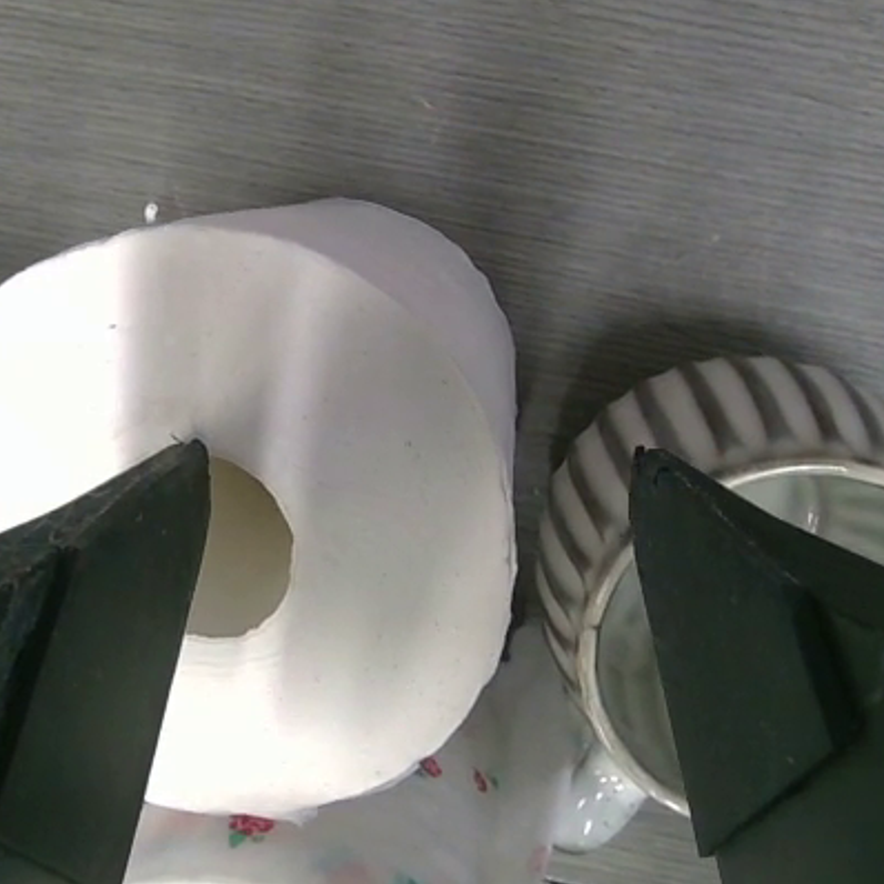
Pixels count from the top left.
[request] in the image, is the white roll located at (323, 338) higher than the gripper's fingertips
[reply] Yes
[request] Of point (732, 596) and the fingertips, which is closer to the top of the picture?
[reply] The fingertips
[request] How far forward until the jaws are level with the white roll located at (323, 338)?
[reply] 1.1 cm
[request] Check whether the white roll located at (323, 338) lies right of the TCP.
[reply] No
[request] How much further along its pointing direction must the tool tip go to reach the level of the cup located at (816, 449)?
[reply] 1.2 cm
